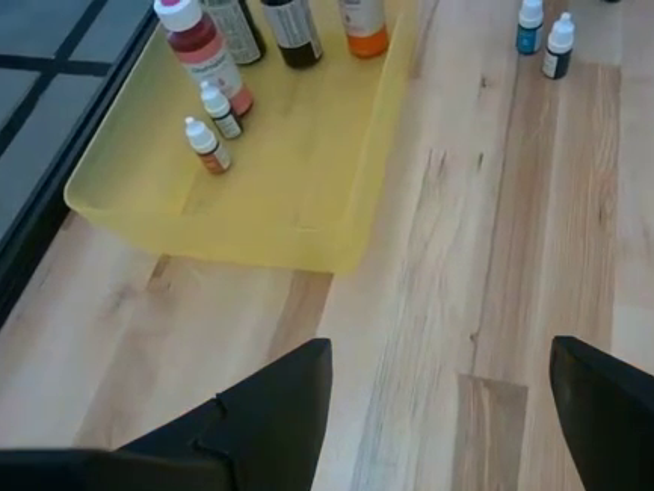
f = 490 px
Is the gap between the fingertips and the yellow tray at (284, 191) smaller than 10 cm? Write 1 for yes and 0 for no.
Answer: 0
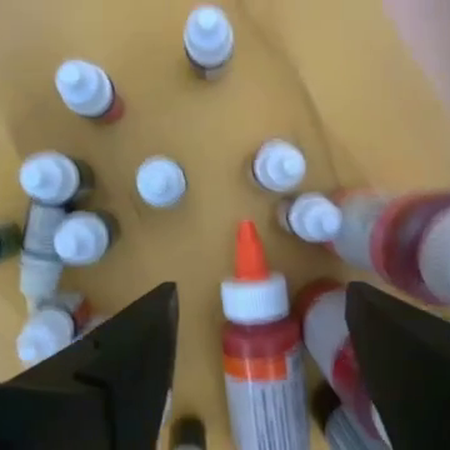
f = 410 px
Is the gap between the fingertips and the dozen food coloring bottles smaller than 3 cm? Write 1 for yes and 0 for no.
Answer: 0
